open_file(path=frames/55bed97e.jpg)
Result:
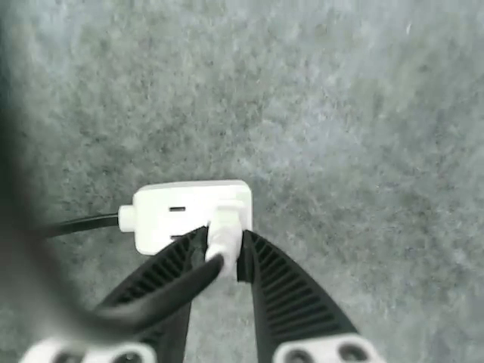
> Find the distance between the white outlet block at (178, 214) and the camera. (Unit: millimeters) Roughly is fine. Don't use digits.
One hundred thirty-eight millimetres
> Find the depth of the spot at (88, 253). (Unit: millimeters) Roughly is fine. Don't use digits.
One hundred sixty millimetres
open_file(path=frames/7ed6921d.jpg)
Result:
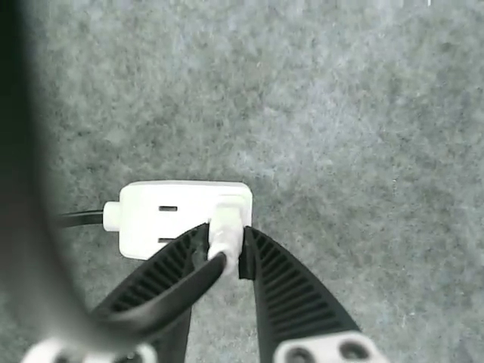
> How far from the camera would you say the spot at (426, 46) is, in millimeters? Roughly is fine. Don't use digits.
One hundred thirty-three millimetres
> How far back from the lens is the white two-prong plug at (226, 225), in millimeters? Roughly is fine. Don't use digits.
One hundred seventeen millimetres
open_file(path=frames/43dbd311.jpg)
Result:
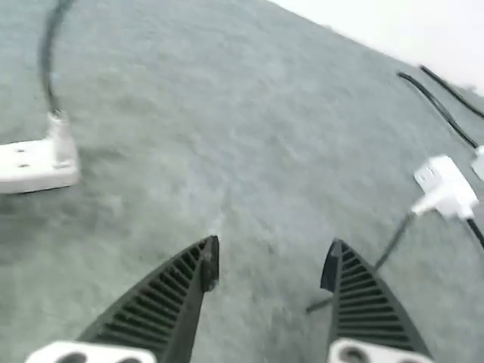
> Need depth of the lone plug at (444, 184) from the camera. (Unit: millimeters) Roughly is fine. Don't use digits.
Two hundred ninety-six millimetres
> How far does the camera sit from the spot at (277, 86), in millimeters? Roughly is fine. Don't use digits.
Three hundred twenty-two millimetres
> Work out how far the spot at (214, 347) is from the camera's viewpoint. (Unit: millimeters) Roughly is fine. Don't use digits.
Two hundred twelve millimetres
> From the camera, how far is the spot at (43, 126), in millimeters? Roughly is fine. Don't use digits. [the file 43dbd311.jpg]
Two hundred fifty-two millimetres
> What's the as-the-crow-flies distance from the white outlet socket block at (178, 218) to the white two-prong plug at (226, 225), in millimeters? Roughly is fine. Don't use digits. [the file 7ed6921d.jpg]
Nineteen millimetres
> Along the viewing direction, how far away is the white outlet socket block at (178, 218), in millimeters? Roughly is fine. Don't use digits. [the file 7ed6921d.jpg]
One hundred twenty-three millimetres
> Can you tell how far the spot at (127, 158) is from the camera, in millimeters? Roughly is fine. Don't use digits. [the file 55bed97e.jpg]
One hundred fifty-three millimetres
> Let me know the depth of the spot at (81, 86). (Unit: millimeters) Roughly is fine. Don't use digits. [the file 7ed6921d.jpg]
One hundred thirty-one millimetres
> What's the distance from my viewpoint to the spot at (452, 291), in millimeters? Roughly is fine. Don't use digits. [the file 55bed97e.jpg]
One hundred sixty-nine millimetres
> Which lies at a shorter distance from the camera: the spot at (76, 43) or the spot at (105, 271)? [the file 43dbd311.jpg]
The spot at (105, 271)
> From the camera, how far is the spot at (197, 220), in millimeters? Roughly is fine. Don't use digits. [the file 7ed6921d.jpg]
One hundred twenty-two millimetres
